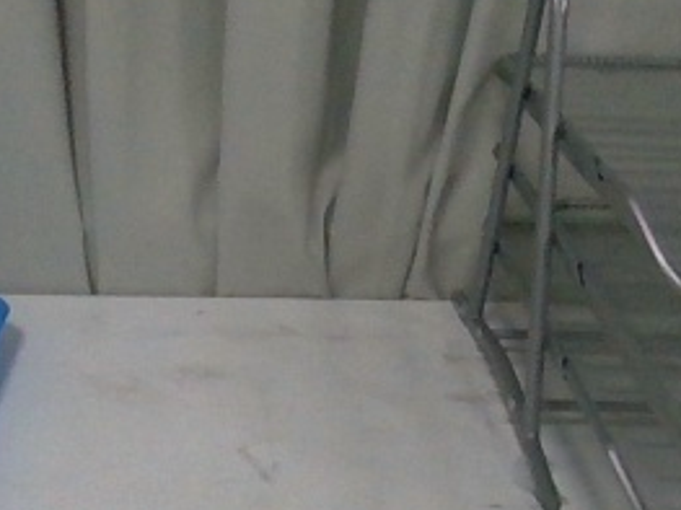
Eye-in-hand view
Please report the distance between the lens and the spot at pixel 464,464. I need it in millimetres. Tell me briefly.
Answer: Measured from the camera, the spot at pixel 464,464 is 605 millimetres away.
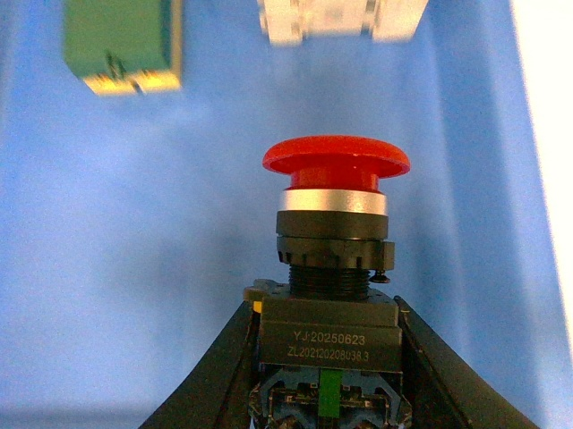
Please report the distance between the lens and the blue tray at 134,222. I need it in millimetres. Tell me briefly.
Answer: Measured from the camera, the blue tray at 134,222 is 170 millimetres away.
